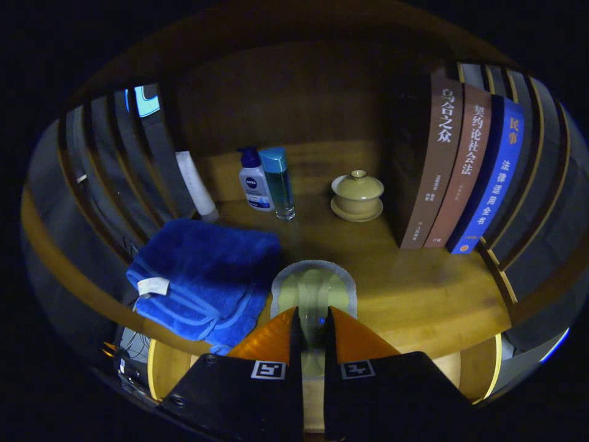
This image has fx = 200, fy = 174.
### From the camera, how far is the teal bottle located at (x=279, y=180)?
Roughly 29.9 cm.

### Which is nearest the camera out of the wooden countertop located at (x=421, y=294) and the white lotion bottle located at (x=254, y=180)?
The wooden countertop.

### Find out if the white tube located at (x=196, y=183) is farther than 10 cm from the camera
Yep.

